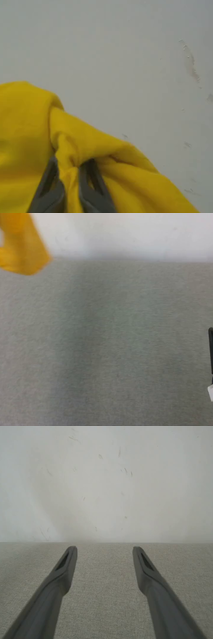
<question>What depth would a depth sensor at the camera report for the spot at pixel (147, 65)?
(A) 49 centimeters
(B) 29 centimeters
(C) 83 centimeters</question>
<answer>(A)</answer>
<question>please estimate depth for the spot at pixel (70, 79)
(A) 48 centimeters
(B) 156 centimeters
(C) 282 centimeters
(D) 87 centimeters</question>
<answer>(A)</answer>
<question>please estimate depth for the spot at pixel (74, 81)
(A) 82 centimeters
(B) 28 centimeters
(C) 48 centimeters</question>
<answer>(C)</answer>
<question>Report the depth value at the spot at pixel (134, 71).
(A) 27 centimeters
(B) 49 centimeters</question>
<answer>(B)</answer>
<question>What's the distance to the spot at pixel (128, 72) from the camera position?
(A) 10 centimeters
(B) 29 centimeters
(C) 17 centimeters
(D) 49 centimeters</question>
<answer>(D)</answer>
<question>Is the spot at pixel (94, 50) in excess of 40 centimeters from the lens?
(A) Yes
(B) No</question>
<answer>(A)</answer>
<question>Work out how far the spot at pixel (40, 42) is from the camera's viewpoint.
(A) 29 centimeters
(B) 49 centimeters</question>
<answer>(B)</answer>
